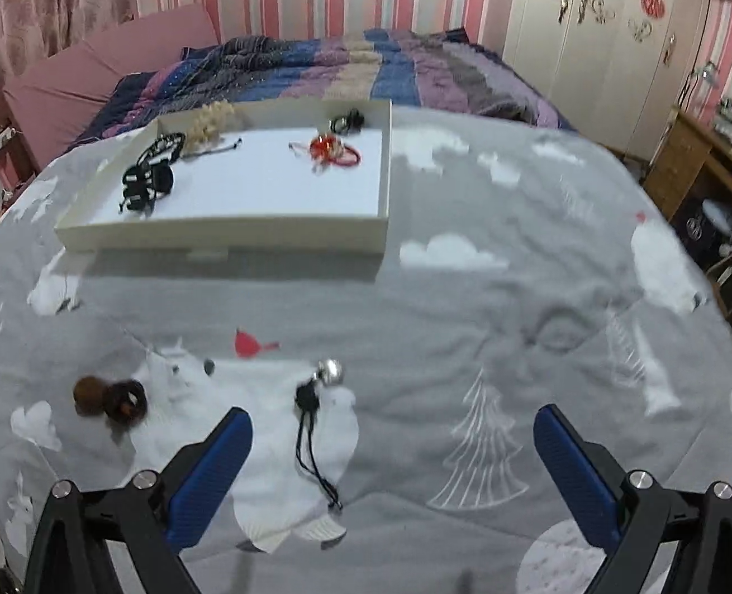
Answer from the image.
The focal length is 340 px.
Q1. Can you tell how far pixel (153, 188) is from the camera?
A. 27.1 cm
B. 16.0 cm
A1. A.

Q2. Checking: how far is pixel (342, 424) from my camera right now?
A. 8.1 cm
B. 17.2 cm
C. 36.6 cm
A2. B.

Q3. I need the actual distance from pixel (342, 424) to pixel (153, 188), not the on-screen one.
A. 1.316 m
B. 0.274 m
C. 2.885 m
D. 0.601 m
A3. B.

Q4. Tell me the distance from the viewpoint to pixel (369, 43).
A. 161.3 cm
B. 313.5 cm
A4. A.

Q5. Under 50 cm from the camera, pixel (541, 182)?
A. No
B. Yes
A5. B.

